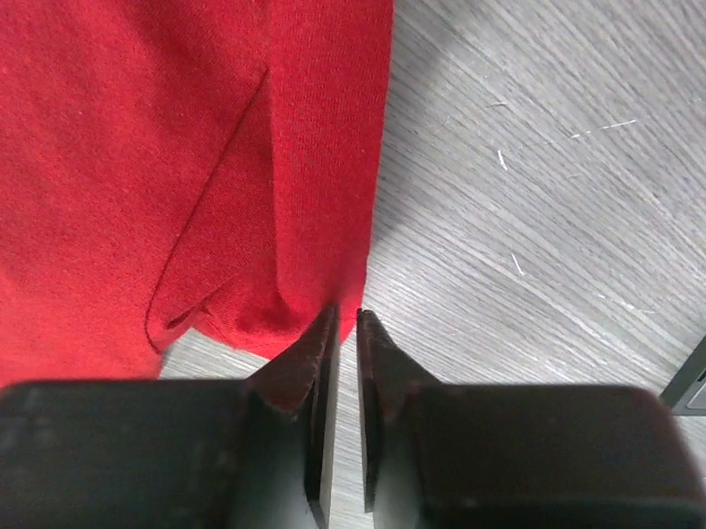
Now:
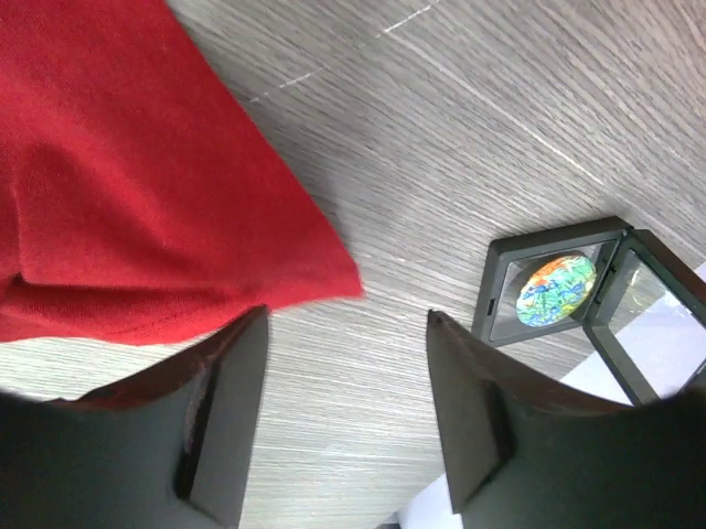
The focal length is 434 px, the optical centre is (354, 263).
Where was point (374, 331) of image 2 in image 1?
[569, 369]
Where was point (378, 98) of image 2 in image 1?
[687, 151]
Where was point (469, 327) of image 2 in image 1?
[661, 388]
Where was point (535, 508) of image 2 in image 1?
on the gripper
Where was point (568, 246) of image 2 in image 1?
out of view
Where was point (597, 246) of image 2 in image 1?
out of view
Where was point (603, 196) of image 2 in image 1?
out of view
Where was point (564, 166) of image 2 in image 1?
out of view
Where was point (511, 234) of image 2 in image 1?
out of view
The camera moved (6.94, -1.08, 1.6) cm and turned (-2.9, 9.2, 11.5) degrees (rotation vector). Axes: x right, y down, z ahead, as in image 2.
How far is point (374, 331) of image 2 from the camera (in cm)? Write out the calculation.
Same point in image 1: (569, 369)
Lens distortion: small
With the camera's turn undone = (569, 369) rotated by (2.9, -9.2, -11.5) degrees = (500, 305)
Shift in x = 500 - 374 = 126 px
Pixels from centre = 500 - 354 = 146 px
Depth = (focal length × move right - pixels from centre × move ahead) / shift = (434 × 6.94 - 146 × 1.6) / 126 = (3011.96 - 233.6) / 126 = 2778.36 / 126 = 22.1 cm
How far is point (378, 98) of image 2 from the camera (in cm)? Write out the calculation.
Same point in image 1: (687, 151)
Lens distortion: small
With the camera's turn undone = (687, 151) rotated by (2.9, -9.2, -11.5) degrees = (565, 87)
Shift in x = 565 - 378 = 187 px
Pixels from centre = 565 - 354 = 211 px
Depth = (focal length × move right - pixels from centre × move ahead) / shift = (434 × 6.94 - 211 × 1.6) / 187 = (3011.96 - 337.6) / 187 = 2674.36 / 187 = 14.3 cm
